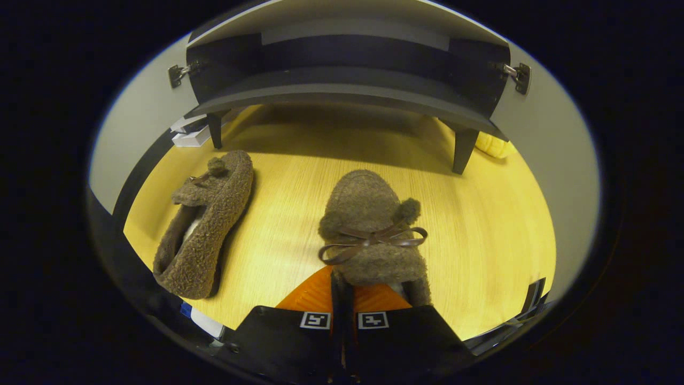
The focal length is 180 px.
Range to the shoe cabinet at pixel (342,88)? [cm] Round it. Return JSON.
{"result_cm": 16}

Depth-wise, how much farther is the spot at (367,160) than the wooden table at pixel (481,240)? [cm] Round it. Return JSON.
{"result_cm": 9}

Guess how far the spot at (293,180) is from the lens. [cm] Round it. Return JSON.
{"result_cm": 24}

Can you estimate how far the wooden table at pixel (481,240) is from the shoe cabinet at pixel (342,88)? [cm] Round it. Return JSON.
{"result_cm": 29}

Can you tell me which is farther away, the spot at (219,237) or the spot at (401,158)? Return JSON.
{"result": "spot at (401,158)"}

